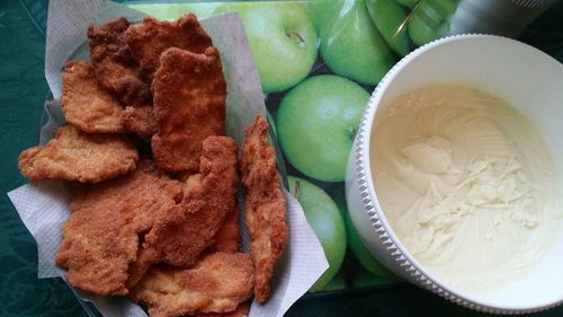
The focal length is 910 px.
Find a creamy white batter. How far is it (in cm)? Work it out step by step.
Location: (463, 185)
Edge pixels: (407, 95), (521, 273)
Size in pixels = sqrt((521 - 407)^2 + (273 - 95)^2) = 211 px
Real size ≈ 14.3 cm
Distance = focal length * real size / size in pixels = 910 * 14.3 / 211 = 61.7 cm
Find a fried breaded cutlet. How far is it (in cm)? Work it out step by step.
Location: (264, 205)
Edge pixels: (257, 117), (268, 296)
Size in pixels = sqrt((268 - 257)^2 + (296 - 117)^2) = 179 px
Real size ≈ 11.4 cm
Distance = focal length * real size / size in pixels = 910 * 11.4 / 179 = 58.0 cm
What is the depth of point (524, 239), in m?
0.614
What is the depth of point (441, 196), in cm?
61.2
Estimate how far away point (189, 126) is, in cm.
60.5
